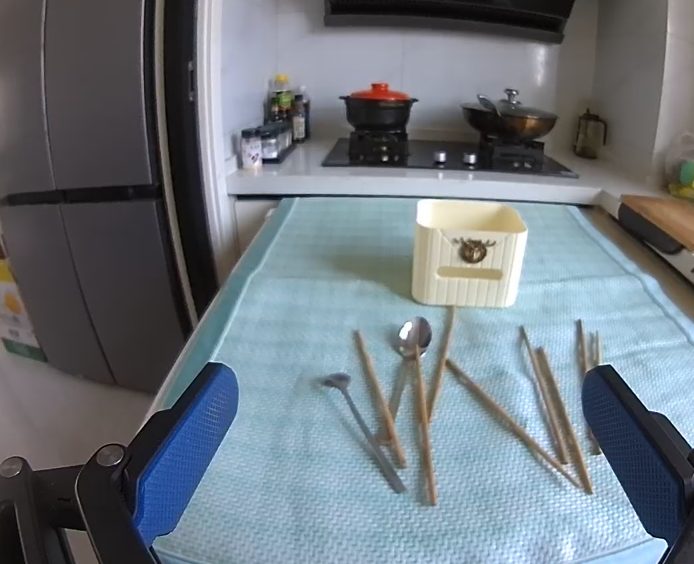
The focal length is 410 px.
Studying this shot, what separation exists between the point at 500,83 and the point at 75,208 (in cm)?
155.4

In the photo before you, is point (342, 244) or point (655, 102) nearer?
point (342, 244)

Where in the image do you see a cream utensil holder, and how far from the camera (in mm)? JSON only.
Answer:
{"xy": [469, 253], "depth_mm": 552}

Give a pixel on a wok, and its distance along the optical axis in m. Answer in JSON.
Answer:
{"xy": [509, 119], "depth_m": 1.059}

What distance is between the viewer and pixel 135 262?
1126mm

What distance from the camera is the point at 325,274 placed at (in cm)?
69.8

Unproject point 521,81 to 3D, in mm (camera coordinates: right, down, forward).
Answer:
(653, -767, 1340)

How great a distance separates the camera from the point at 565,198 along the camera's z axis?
38.30 inches

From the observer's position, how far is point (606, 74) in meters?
1.173

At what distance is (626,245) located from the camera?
77.3 cm

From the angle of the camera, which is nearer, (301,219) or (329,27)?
(301,219)

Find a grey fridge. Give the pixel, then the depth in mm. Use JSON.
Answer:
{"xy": [78, 129], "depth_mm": 949}

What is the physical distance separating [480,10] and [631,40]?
54.6 centimetres

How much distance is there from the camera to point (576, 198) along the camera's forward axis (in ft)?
3.180

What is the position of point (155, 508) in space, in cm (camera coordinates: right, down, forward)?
(-4.2, 4.8, 7.1)

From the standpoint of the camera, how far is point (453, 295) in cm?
59.2

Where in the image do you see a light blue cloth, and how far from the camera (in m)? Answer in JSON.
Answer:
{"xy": [345, 516], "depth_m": 0.317}

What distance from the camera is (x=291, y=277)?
696 mm

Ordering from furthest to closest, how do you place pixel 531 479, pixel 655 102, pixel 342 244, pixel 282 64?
pixel 282 64 > pixel 655 102 > pixel 342 244 > pixel 531 479

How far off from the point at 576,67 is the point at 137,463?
1753mm

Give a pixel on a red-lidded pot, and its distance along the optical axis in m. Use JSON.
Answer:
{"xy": [379, 109], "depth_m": 1.145}

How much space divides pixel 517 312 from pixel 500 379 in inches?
6.40
